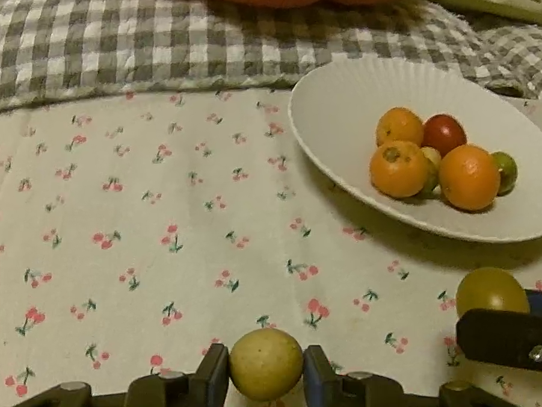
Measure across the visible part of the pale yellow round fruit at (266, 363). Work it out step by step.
True span ≈ 2.5 cm
Opposite edges: (264, 328), (269, 401)
Span in pixels = √((269 − 264)² + (401 − 328)²) = 73 px
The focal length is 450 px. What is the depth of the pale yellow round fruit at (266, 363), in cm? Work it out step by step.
Distance = focal length × true span ÷ span in pixels = 450 × 2.5 ÷ 73 = 15.4 cm
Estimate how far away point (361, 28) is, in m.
0.39
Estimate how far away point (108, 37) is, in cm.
33.6
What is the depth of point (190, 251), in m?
0.25
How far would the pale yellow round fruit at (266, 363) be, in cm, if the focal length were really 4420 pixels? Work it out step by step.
Distance = focal length × true span ÷ span in pixels = 4420 × 2.5 ÷ 73 = 151.4 cm
